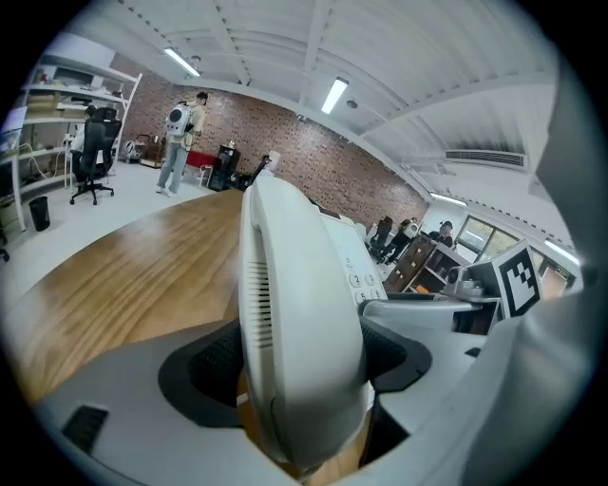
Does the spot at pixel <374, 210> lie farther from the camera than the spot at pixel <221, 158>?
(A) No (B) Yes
(B)
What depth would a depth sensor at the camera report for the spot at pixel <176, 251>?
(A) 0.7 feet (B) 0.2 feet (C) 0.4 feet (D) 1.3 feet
(A)
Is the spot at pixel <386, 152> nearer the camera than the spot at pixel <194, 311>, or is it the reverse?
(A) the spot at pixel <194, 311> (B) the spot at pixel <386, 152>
(A)
